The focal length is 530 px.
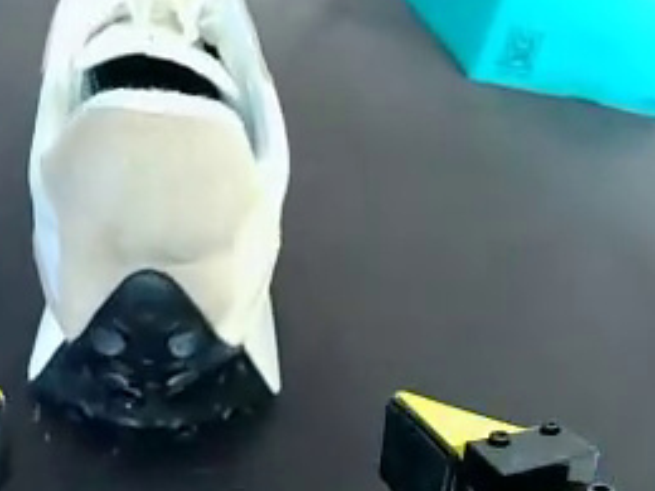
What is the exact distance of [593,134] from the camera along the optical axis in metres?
0.436

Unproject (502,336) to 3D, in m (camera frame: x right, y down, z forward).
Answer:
(0.087, 0.044, 0.249)

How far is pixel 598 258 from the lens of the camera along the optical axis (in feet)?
1.024

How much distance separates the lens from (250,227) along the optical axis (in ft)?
0.438

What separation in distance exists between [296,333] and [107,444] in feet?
0.297

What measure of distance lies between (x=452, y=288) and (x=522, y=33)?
0.900 ft

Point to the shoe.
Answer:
(152,157)

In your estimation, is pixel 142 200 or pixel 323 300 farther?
pixel 323 300

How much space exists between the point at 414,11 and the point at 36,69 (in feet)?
1.306

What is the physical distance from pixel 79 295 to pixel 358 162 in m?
0.222

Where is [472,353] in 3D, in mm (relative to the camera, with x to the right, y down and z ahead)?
(69, 50, 238)

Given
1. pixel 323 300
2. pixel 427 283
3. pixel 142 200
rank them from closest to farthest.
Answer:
pixel 142 200 → pixel 323 300 → pixel 427 283

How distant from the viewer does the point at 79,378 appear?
0.151m

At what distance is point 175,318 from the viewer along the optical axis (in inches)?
4.96

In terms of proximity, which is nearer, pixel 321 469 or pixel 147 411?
pixel 147 411

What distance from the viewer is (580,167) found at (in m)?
0.386

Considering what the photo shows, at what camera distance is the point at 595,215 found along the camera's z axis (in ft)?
1.133

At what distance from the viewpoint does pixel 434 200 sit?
1.019 feet
